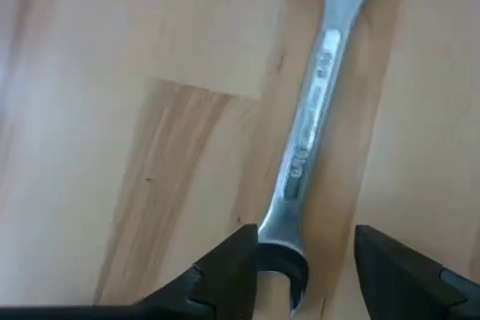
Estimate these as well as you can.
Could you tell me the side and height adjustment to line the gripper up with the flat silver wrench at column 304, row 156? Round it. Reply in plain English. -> To point right at the flat silver wrench at column 304, row 156, I need to shift 0 centimeters left and 2 centimeters up.
